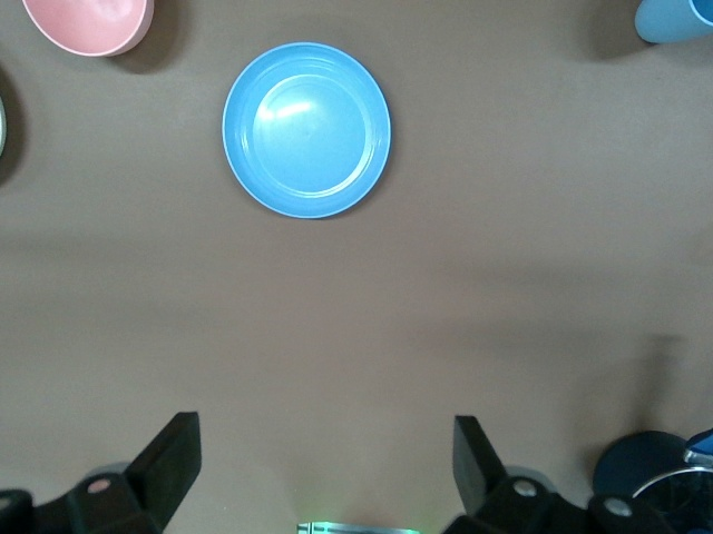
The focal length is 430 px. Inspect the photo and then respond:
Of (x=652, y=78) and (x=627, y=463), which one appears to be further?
(x=627, y=463)

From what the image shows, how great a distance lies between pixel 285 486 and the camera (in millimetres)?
651

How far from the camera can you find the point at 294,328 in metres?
0.587

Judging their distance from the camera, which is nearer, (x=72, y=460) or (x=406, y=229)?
(x=406, y=229)

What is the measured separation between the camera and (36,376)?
62.1 centimetres

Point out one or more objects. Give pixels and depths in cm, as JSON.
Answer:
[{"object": "light blue plate", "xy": [306, 128], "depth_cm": 51.8}]

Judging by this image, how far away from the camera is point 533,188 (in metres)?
0.531

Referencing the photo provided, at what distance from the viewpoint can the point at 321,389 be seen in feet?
1.995

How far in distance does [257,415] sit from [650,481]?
51.8cm

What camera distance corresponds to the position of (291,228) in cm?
55.4

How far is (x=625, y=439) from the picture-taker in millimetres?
606

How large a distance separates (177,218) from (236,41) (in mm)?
228

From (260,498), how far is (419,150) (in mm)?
564

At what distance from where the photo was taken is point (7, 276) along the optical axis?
0.585m

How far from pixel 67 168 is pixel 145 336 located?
24.1 centimetres

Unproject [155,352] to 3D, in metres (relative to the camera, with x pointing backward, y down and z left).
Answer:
(-0.604, 0.118, 0.287)

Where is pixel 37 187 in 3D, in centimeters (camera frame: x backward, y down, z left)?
(-55.4, -10.6, 41.8)
